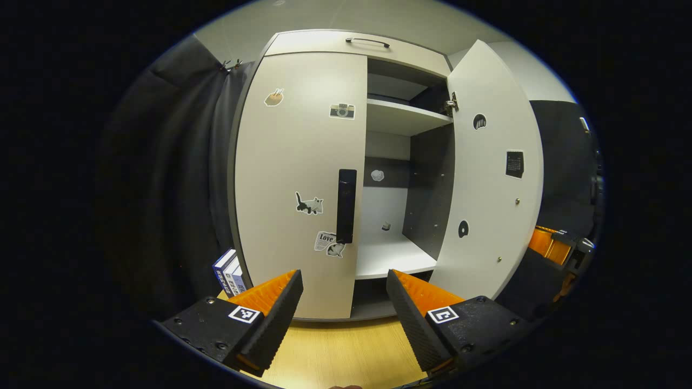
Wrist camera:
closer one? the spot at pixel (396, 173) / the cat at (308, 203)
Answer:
the cat at (308, 203)
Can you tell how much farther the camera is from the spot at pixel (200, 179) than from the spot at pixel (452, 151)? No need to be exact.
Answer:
195 millimetres
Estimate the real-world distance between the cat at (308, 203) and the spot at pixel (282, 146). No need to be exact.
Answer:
123 millimetres
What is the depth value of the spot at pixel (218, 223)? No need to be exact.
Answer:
650 millimetres
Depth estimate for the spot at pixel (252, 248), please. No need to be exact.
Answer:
296 millimetres
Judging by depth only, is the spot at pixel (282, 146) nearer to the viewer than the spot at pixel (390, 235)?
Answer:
yep
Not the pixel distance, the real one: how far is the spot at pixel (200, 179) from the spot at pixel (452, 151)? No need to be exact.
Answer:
911 millimetres
